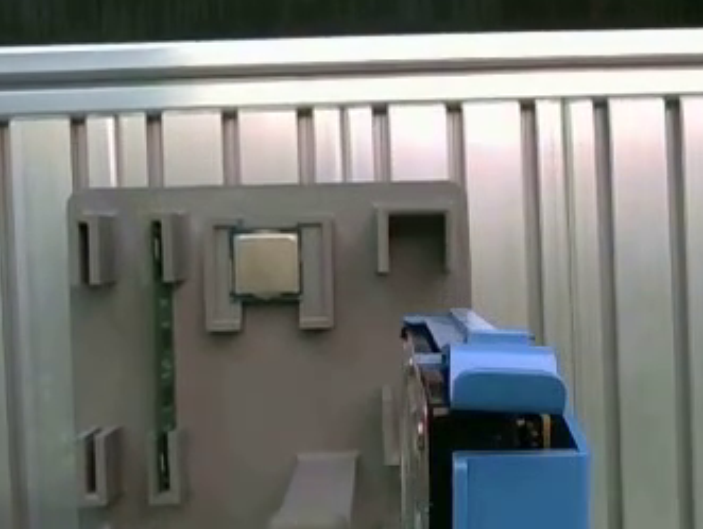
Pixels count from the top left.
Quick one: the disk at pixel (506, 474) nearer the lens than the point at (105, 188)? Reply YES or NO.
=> YES
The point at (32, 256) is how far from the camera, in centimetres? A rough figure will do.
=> about 45 centimetres
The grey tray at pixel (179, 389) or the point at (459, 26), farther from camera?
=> the point at (459, 26)
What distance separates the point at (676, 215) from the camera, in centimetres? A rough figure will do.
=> about 44 centimetres
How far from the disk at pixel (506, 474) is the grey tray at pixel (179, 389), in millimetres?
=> about 345 millimetres
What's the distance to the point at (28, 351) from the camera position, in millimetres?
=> about 454 millimetres
